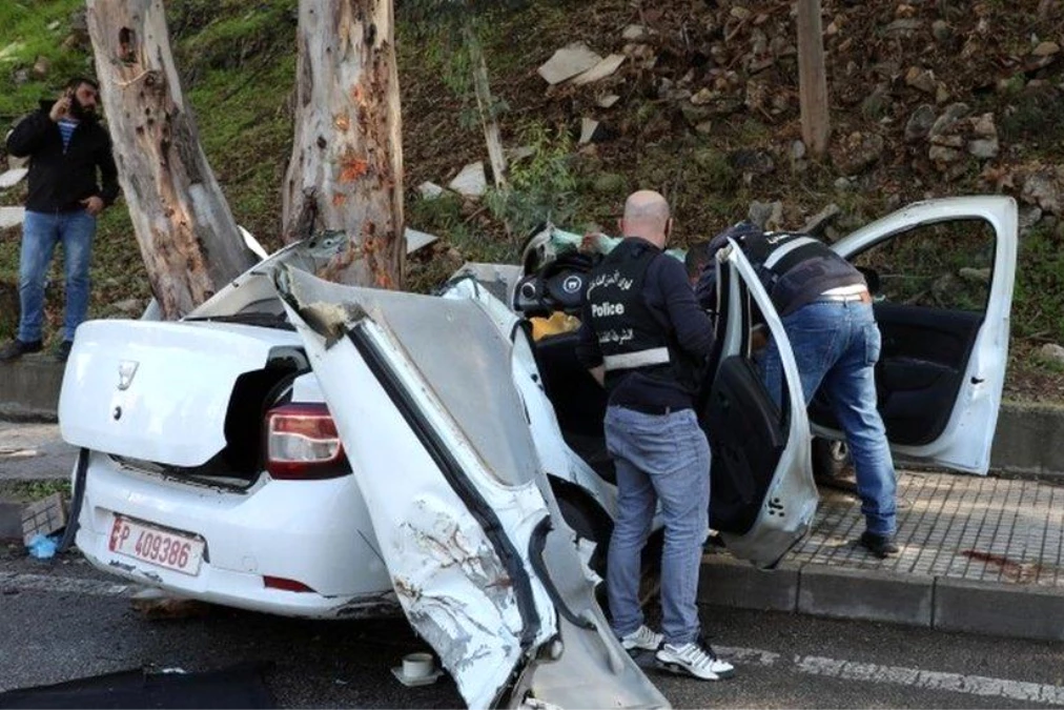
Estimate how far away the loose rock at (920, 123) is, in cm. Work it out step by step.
Edge pixels: (929, 104), (910, 141)
Actual size ≈ 31.8 cm
Size in the image = sqrt((929 - 910)^2 + (141 - 104)^2) = 42 px
Focal length ≈ 1340 px
Depth = focal length * actual size / size in the image = 1340 * 31.8 / 42 = 1014.6 cm
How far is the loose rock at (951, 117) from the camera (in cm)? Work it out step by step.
Edge pixels: (927, 136), (966, 104)
Actual size ≈ 37.7 cm
Size in the image = sqrt((966 - 927)^2 + (136 - 104)^2) = 50 px
Depth = focal length * actual size / size in the image = 1340 * 37.7 / 50 = 1010.4 cm
